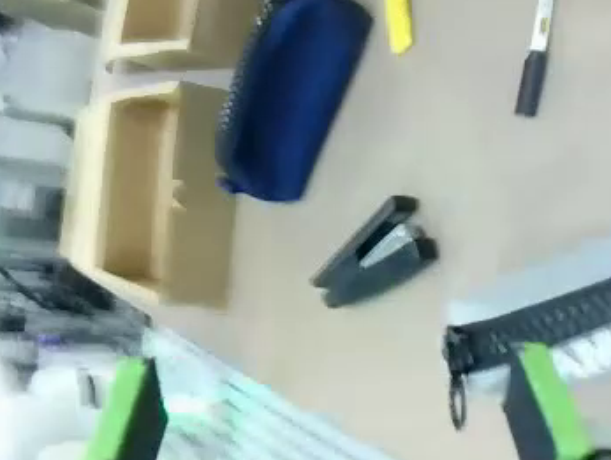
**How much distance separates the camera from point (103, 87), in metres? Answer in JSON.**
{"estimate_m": 1.008}

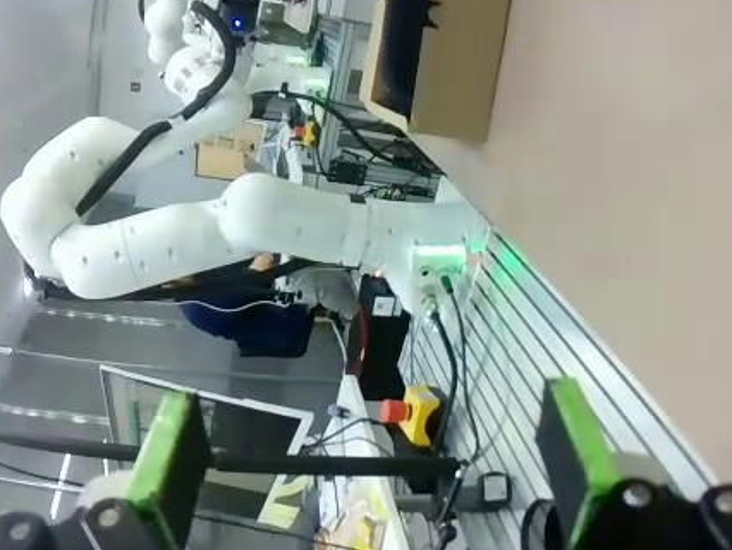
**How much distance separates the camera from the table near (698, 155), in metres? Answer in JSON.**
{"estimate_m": 0.326}

